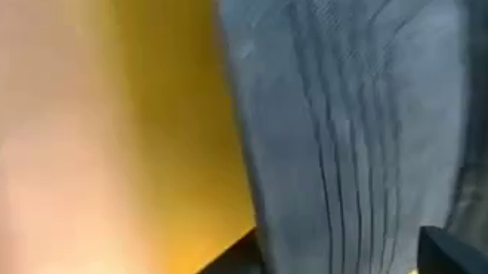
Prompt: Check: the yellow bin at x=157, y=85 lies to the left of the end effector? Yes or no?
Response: Yes

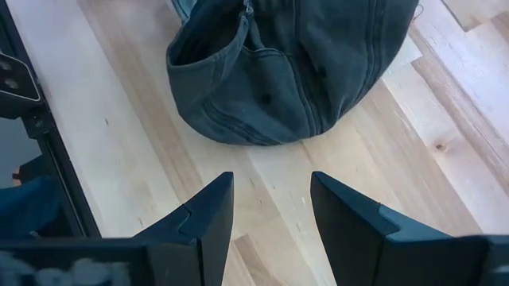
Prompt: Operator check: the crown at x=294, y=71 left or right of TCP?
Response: right

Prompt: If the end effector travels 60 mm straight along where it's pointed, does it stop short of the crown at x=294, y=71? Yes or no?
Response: Yes

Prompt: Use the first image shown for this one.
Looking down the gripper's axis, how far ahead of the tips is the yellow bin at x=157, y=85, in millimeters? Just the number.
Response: 78

